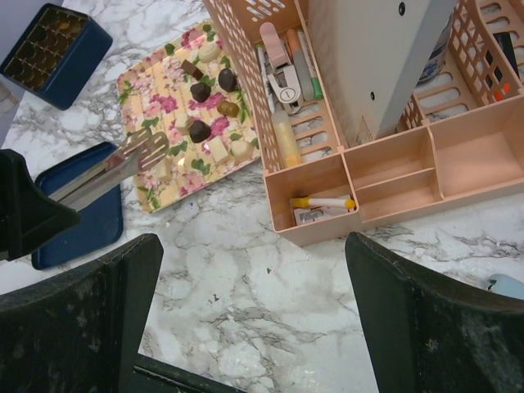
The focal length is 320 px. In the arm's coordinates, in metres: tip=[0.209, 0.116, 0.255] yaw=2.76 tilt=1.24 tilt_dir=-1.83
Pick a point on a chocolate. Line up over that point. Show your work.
Chocolate: pixel (201, 90)
Going straight down, the gripper lands at: (334, 284)
Error right in the image ≈ -0.175 m
Error up in the image ≈ 0.295 m
Image right, in the arm's axes = (cos(yaw), sin(yaw)) = (cos(2.76), sin(2.76)) = (-0.928, 0.372)
Image up, in the arm's axes = (-sin(yaw), cos(yaw)) = (-0.372, -0.928)
Move = error right × image right + error up × image up = -0.175 × (-0.928, 0.372) + 0.295 × (-0.372, -0.928) = (0.053, -0.339) m
Goal = tip + move = (0.209, 0.116) + (0.053, -0.339) = (0.262, -0.223) m
Distance to move = √(0.053² + (-0.339)²) = 0.343 m
Lined up already (within 0.02 m)? 0.343 ≥ 0.02, so no
